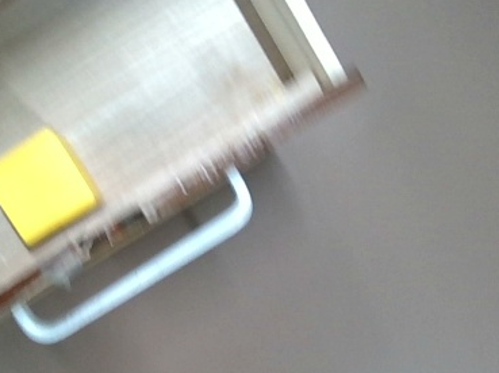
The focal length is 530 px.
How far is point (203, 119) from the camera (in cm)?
34.3
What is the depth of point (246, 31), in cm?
33.9
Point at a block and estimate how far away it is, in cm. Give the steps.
Location: (41, 185)
Edge pixels: (15, 147), (67, 225)
Apparent span = sqrt((67 - 15)^2 + (225 - 147)^2) = 94 px
Physical span ≈ 5.3 cm
Depth = focal length * physical span / apparent span = 530 * 5.3 / 94 = 29.9 cm
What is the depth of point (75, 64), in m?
0.336
